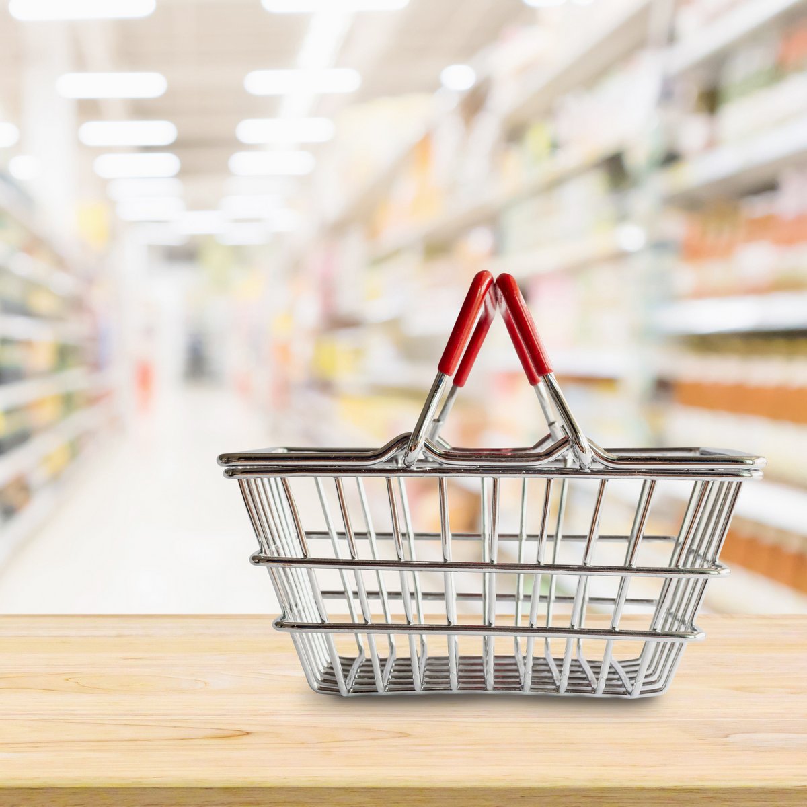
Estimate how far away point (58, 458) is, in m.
6.35
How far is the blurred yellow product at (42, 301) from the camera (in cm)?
618.9
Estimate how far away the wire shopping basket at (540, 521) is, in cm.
58.9
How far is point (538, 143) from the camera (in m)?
3.41
